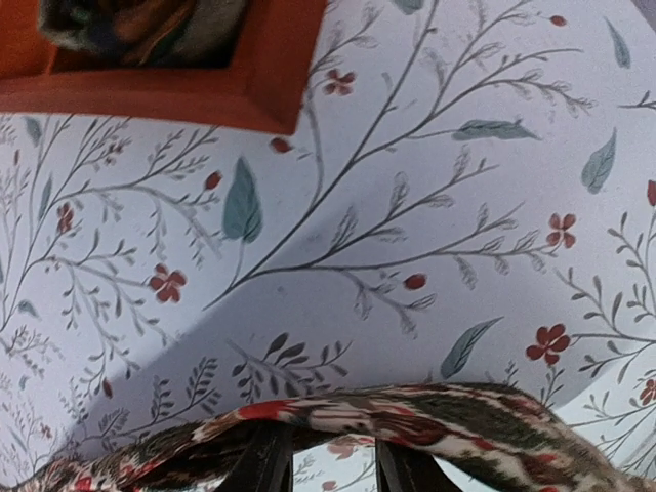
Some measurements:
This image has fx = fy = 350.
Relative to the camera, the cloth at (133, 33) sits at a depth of 7 centimeters.
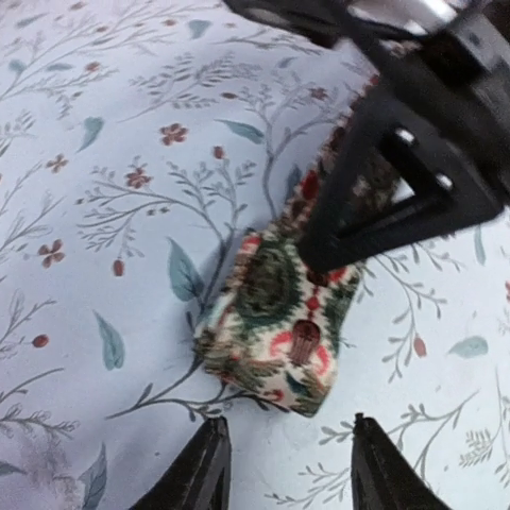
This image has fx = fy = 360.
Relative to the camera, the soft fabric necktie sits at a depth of 12 centimeters.
